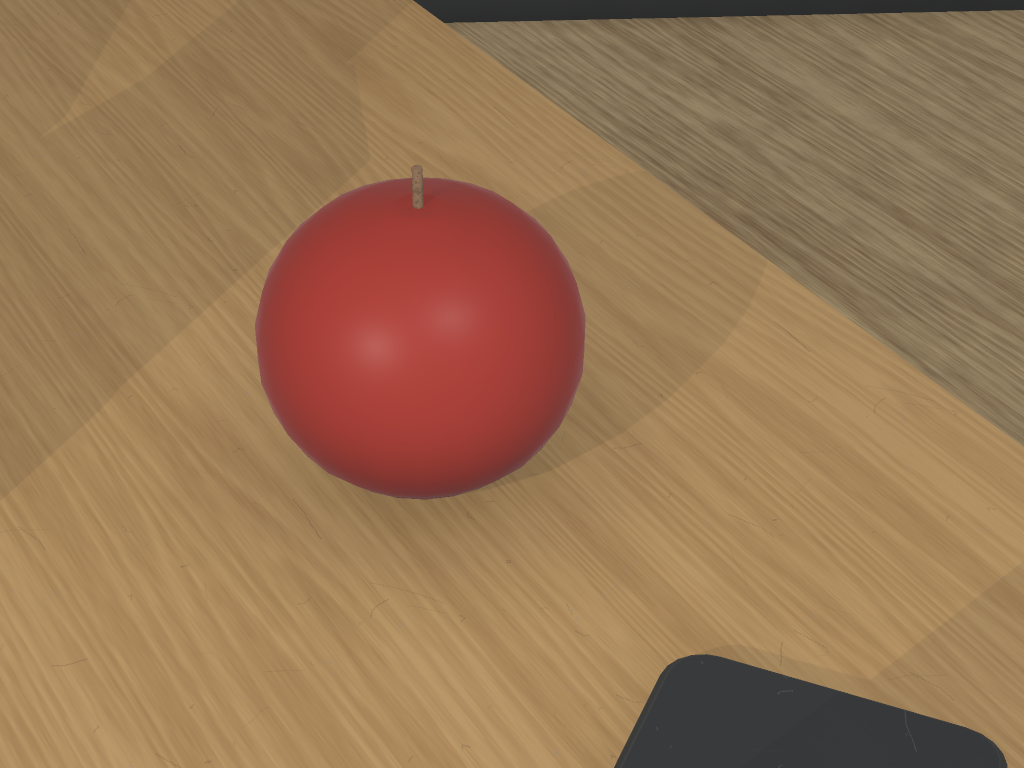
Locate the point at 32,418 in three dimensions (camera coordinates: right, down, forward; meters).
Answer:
(-0.125, 0.009, 0.493)

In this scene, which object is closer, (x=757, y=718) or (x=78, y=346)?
(x=757, y=718)

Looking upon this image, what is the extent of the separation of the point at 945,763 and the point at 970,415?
0.440 ft

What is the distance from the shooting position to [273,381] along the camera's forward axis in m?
0.440

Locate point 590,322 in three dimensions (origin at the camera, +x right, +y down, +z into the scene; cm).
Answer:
(2.2, -1.7, 53.1)

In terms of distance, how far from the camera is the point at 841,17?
2.879 meters

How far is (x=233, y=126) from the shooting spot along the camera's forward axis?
0.623 m

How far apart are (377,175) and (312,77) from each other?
0.073 m

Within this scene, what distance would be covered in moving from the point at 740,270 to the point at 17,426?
0.210m

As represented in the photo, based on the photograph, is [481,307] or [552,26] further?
[552,26]

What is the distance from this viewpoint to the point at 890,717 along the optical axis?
15.62 inches

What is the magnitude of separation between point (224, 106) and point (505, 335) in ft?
0.799

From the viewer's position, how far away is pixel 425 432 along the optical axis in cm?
42.6

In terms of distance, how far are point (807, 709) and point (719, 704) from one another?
18mm

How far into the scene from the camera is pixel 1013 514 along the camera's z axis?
0.464 m

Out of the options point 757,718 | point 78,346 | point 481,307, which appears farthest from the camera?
point 78,346

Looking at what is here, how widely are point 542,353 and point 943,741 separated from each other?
0.122 meters

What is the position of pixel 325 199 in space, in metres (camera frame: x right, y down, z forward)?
(-0.058, -0.057, 0.585)

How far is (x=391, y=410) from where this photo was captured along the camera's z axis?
42.4 centimetres

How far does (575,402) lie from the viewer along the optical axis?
500 mm

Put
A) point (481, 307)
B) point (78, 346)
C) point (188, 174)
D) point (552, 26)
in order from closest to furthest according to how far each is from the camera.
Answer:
point (481, 307), point (78, 346), point (188, 174), point (552, 26)

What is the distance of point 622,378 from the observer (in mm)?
509

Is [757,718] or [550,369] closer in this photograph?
[757,718]
